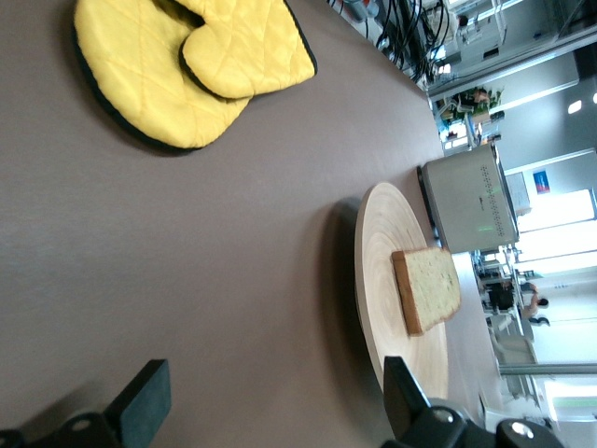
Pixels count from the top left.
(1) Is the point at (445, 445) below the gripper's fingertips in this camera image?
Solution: Yes.
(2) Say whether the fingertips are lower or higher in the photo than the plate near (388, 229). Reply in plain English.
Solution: In the photo, the fingertips appear lower than the plate near (388, 229).
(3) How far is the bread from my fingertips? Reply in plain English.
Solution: The straight-line distance between the gripper tips and the bread is 39.8 centimetres.
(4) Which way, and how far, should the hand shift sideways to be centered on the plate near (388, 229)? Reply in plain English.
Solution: The left-right offset of the plate with respect to the end effector is 12.7 centimetres to the right.
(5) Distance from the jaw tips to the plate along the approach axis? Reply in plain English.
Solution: Looking down the gripper's axis, the fingertips are behind the plate by 33.0 centimetres.
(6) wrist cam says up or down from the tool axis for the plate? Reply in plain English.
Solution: To aim directly at the plate, the end effector must shift, in its own camera frame, up.
